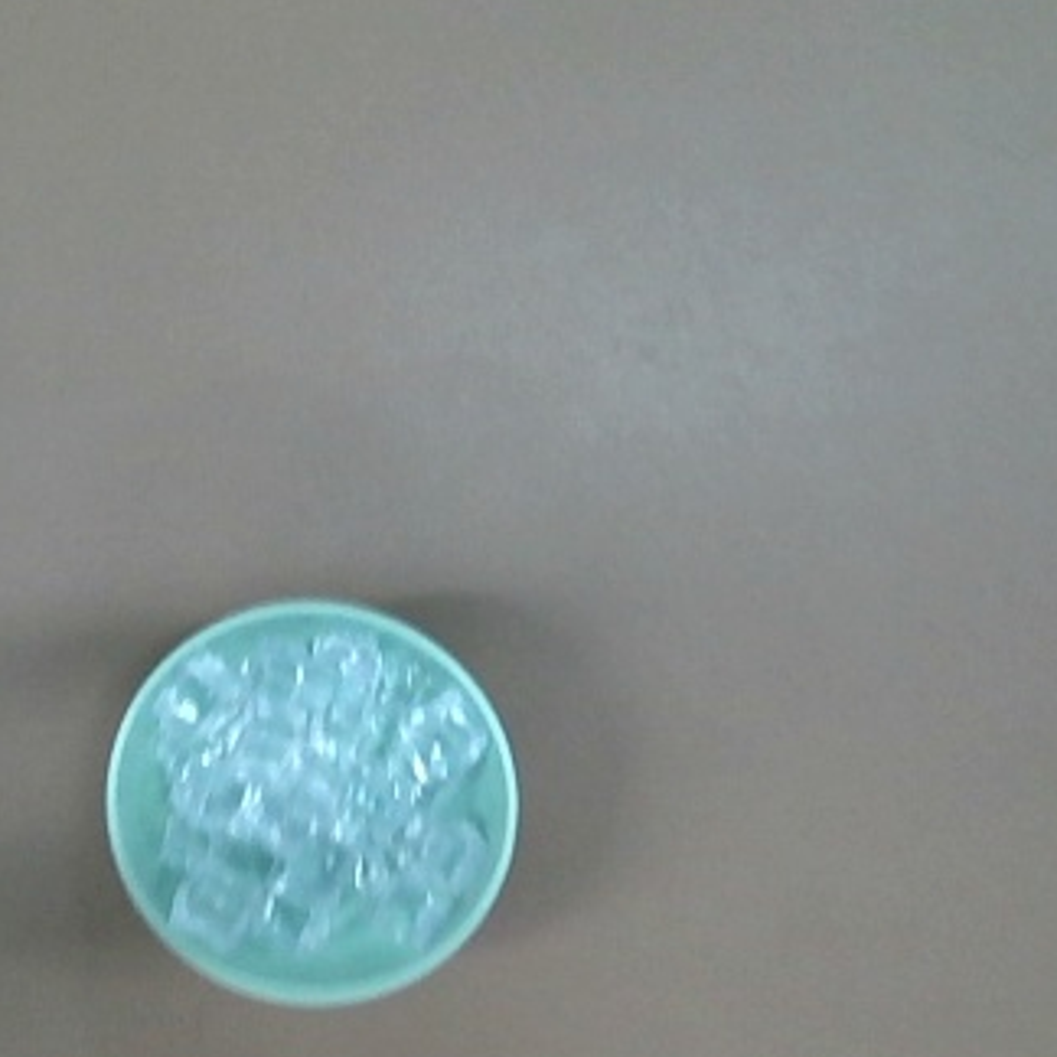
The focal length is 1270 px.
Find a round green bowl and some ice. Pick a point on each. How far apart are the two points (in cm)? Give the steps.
Round green bowl: at (141, 833), depth ≈ 42.2 cm
Ice: at (314, 787), depth ≈ 42.5 cm
Gap across the image ≈ 5.9 cm
Depth gap = 42.5 - 42.2 = 0.3 cm
Straight-line distance = √(gap across the image² + depth gap²) = √(5.9² + 0.3²) = 5.9 cm
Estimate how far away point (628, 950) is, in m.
0.474
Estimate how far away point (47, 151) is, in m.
0.432
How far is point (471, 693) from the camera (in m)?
0.406
